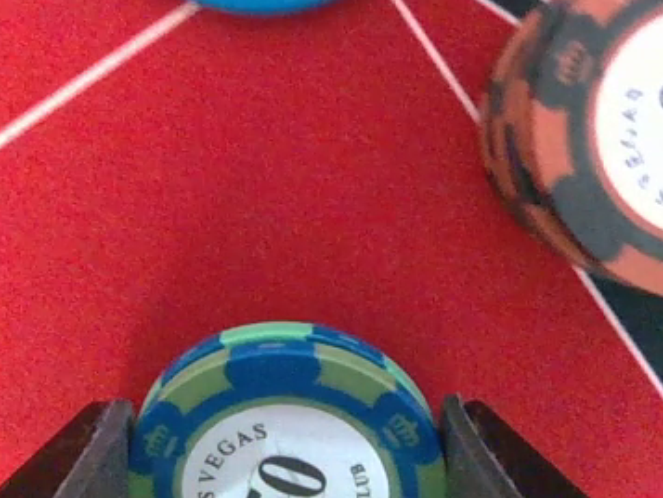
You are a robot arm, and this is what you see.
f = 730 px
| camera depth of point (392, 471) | 0.08 m |
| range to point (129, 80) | 0.09 m |
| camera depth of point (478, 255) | 0.10 m |
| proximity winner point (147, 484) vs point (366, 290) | point (147, 484) |
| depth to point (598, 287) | 0.11 m |
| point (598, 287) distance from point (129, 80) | 0.07 m |
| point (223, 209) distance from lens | 0.10 m |
